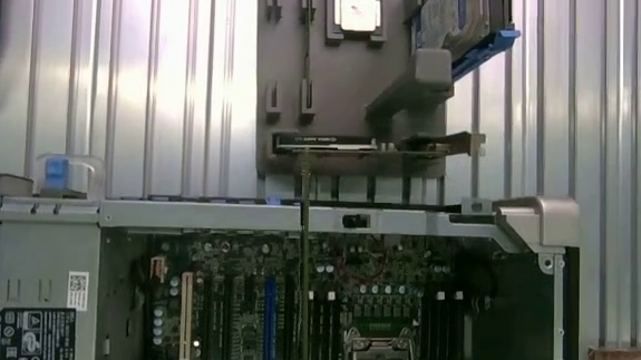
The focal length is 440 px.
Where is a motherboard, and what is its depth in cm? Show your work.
Position in the image: (225, 295)
Edge pixels: (149, 328), (419, 331)
Apparent span = sqrt((419 - 149)**2 + (331 - 328)**2) = 270 px
Actual span ~ 27.6 cm
Depth = focal length * actual span / apparent span = 440 * 27.6 / 270 = 45.0 cm
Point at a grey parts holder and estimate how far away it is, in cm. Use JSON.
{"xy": [340, 75], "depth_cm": 47.2}
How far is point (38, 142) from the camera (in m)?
0.447
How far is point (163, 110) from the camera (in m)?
0.461
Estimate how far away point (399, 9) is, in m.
0.482
